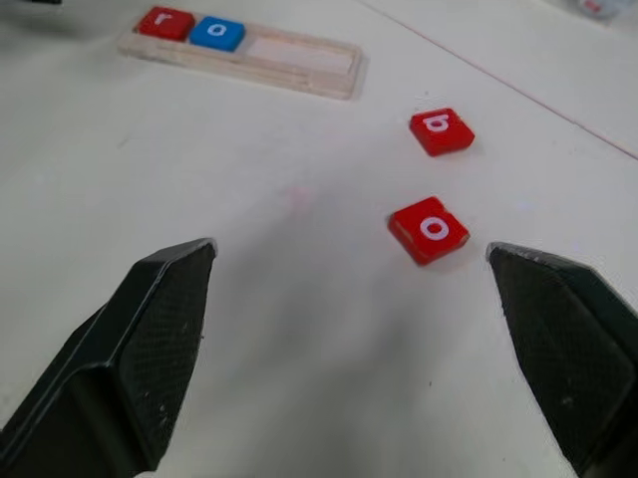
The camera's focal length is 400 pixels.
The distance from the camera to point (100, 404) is 6 cm.
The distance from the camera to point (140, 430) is 6 cm.
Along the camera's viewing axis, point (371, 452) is 15 cm out.
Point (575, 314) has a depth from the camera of 7 cm.
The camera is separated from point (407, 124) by 27 cm.
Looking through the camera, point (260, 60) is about 30 cm away.
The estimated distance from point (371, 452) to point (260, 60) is 27 cm.
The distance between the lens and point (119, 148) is 23 cm.
